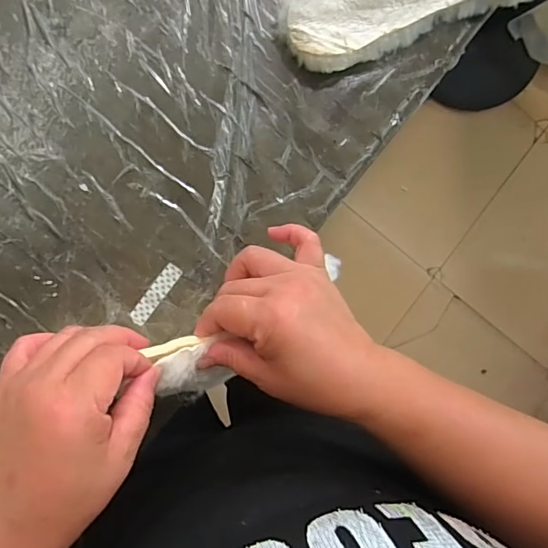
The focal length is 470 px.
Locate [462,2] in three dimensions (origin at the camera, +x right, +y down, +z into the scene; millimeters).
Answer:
(155, -224, 372)

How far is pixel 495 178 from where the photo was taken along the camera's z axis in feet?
4.169

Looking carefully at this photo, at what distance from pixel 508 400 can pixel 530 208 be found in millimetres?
543

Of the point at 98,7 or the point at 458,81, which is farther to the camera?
the point at 458,81

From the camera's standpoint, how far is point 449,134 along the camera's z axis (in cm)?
119.3

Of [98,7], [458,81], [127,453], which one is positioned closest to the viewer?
[127,453]

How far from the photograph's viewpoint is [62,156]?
36.7 centimetres

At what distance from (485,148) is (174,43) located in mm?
1097

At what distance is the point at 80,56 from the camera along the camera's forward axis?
358 millimetres

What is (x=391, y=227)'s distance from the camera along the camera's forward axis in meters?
1.271

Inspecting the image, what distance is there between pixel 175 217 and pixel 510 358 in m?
1.251

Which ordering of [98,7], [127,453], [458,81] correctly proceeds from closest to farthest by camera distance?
[127,453] → [98,7] → [458,81]

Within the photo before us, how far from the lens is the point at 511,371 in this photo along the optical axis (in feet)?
4.502

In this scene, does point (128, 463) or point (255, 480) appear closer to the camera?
point (128, 463)

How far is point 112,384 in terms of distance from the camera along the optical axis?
0.855 feet

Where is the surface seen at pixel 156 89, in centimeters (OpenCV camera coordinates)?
(-9.7, -15.2, 36.9)

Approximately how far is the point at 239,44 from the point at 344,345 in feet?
0.844

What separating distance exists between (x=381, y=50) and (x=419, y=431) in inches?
11.35

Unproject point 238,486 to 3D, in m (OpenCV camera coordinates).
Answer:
(-0.026, 0.149, 0.348)

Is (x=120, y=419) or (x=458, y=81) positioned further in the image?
(x=458, y=81)

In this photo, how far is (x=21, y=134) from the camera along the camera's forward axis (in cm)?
35.9

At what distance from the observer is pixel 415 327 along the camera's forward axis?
4.242ft

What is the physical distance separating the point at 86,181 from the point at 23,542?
0.817 ft
